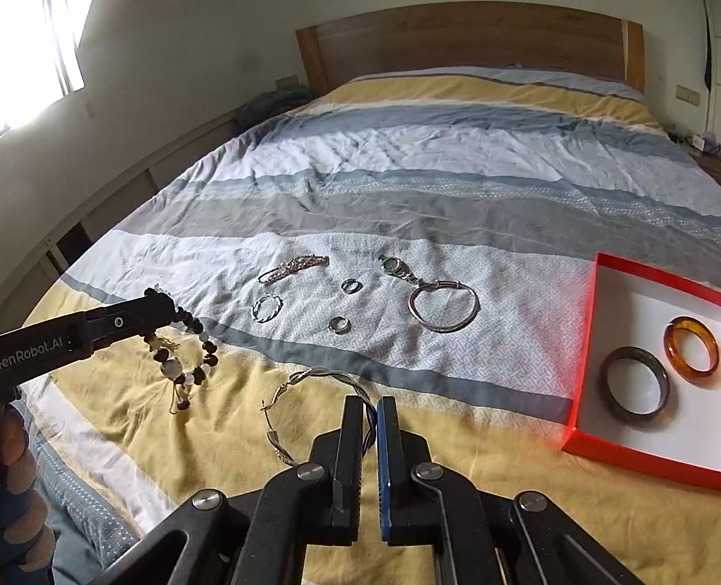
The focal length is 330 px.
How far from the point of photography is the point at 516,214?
1.391 feet

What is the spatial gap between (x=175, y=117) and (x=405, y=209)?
1.624m

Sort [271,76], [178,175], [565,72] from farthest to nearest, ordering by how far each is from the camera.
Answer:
1. [271,76]
2. [178,175]
3. [565,72]

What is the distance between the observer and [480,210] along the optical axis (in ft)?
1.470

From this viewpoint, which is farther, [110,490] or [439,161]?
[439,161]

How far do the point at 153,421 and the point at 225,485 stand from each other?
12.7cm

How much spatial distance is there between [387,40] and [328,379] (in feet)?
5.901

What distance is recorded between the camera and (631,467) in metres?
0.152

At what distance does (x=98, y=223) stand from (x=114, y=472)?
4.623 ft

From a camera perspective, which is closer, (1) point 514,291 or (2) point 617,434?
(2) point 617,434

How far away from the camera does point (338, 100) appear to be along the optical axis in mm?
1286

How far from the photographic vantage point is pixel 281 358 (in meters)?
0.313

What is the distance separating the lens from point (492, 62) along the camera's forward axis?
1266mm

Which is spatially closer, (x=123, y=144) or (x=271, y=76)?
(x=123, y=144)

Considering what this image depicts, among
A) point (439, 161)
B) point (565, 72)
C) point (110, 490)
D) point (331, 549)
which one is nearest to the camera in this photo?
point (331, 549)

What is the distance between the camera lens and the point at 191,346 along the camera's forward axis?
1.160ft

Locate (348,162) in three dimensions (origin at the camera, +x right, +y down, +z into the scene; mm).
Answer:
(-28, -290, 704)

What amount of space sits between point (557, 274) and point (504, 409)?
17.9 centimetres

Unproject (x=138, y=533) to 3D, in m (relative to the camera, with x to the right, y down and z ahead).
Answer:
(-0.200, 0.205, 0.186)

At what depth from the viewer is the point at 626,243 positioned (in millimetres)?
332

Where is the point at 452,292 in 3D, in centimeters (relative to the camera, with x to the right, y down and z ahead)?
(9.6, -0.1, 33.9)

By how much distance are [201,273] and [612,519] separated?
1.828 feet

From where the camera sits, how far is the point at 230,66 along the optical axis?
1596 mm
